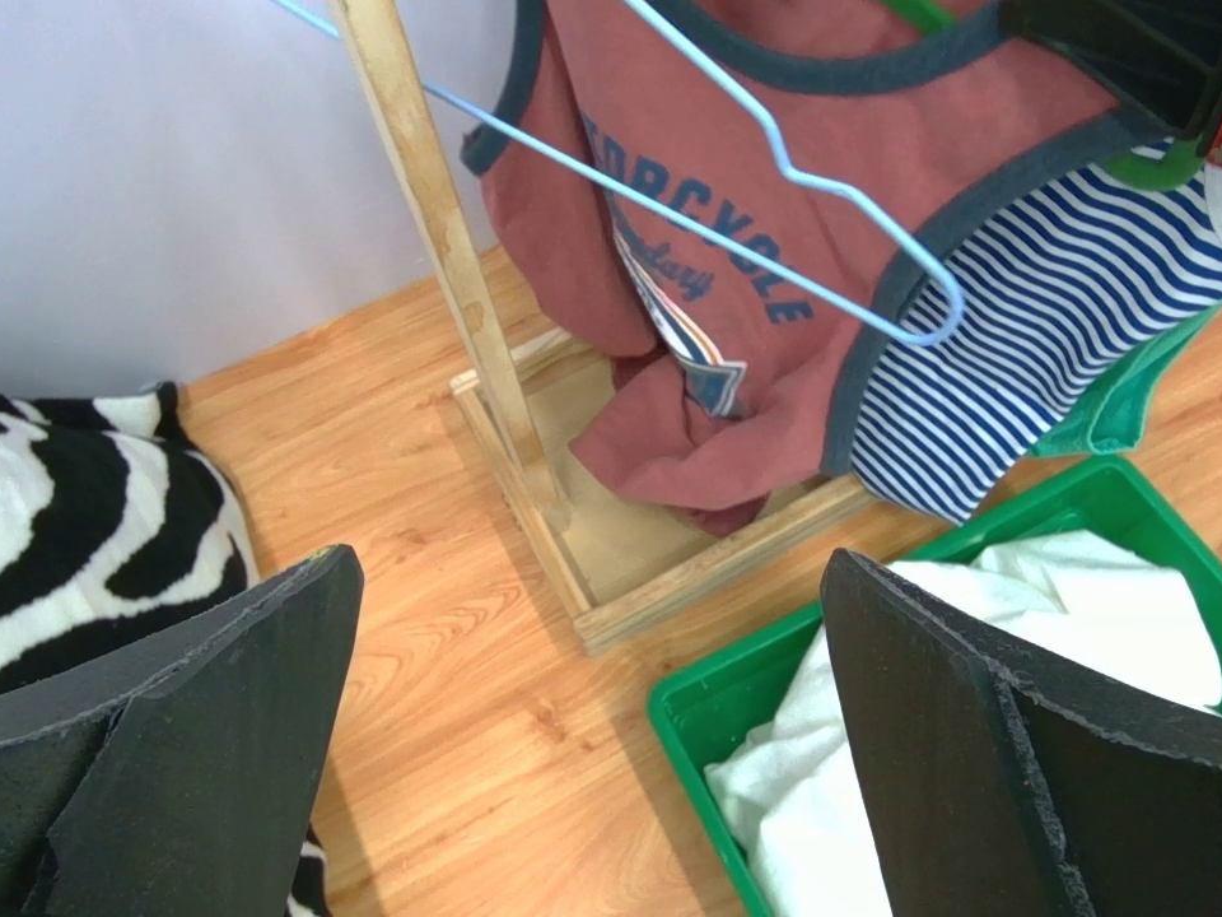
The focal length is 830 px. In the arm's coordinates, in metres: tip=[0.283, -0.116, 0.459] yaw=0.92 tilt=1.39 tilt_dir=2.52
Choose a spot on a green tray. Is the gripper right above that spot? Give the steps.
Green tray: at (716, 698)
Going straight down, the gripper lands at: (666, 829)
Error right in the picture ≈ 0.035 m
Error up in the picture ≈ 0.077 m
Picture right, in the arm's axes = (cos(yaw), sin(yaw)) = (cos(0.92), sin(0.92)) = (0.606, 0.796)
Picture up, in the arm's axes = (-sin(yaw), cos(yaw)) = (-0.796, 0.606)
Move = error right × picture right + error up × picture up = 0.035 × (0.606, 0.796) + 0.077 × (-0.796, 0.606) = (-0.040, 0.075) m
Target = tip + move = (0.283, -0.116) + (-0.040, 0.075) = (0.243, -0.041) m
Distance to move = √((-0.040)² + 0.075²) = 0.085 m
Lined up (within 0.02 m)? 0.085 ≥ 0.02, so no
